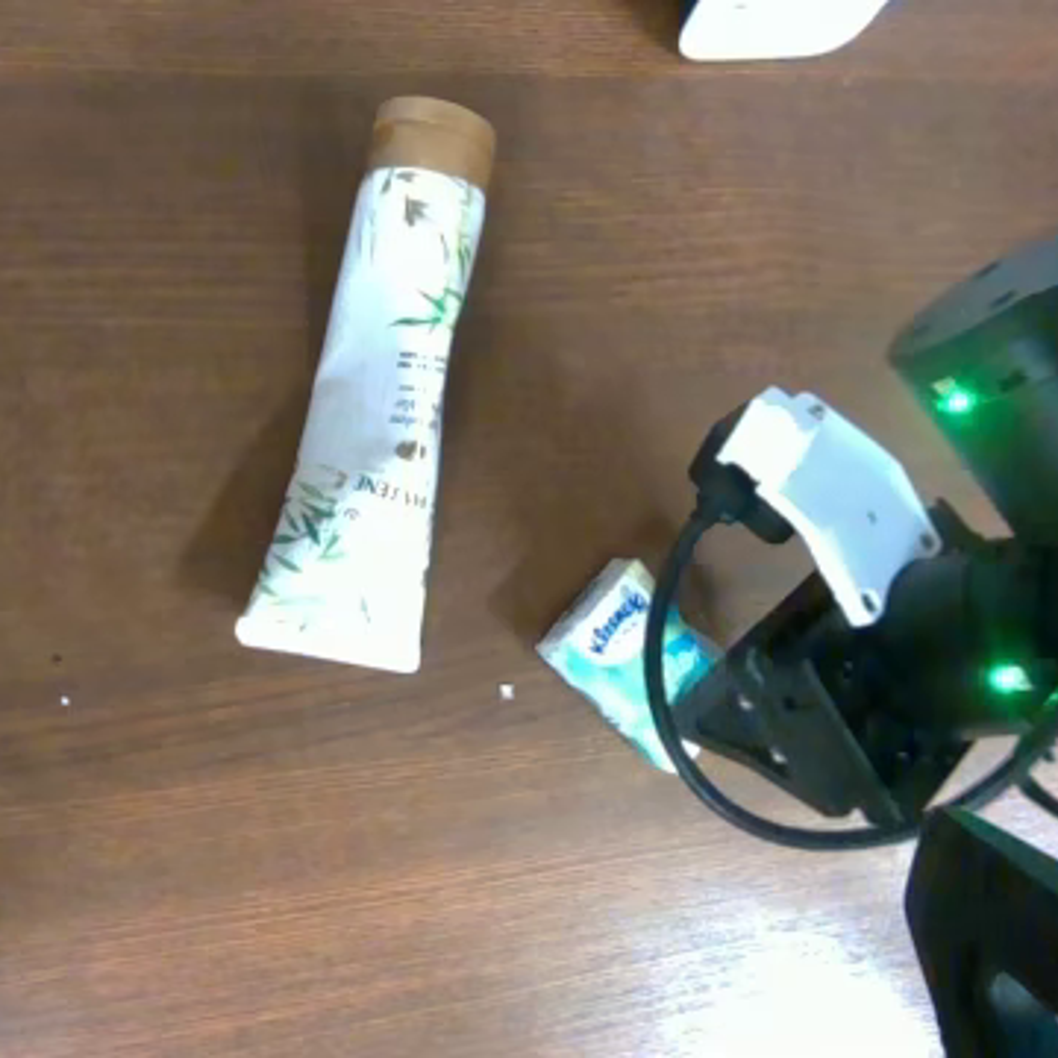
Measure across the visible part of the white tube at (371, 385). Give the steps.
Real size ≈ 20.9 cm
Edges: (325, 656), (420, 100)
Size in the image = √((420 − 325)² + (656 − 100)²) = 564 px
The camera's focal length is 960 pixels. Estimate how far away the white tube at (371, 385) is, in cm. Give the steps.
Depth = focal length × real size ÷ size in the image = 960 × 20.9 ÷ 564 = 35.6 cm
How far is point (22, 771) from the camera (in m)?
0.35
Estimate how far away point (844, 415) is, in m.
0.44
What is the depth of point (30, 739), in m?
0.36
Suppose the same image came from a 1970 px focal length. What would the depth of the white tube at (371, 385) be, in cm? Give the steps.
Depth = focal length × real size ÷ size in the image = 1970 × 20.9 ÷ 564 = 73.0 cm
